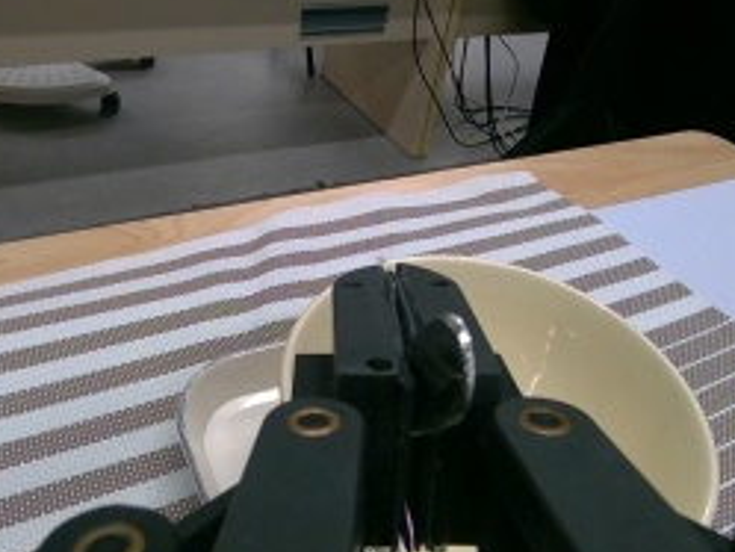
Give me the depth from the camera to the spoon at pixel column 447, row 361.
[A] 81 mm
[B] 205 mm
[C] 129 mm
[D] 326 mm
A
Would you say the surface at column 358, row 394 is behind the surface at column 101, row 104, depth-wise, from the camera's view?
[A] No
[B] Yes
A
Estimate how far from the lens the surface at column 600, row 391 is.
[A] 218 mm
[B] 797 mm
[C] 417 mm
A
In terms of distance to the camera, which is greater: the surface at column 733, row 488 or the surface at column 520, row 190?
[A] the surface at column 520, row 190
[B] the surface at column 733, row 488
A
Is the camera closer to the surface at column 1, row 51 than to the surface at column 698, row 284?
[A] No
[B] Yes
A
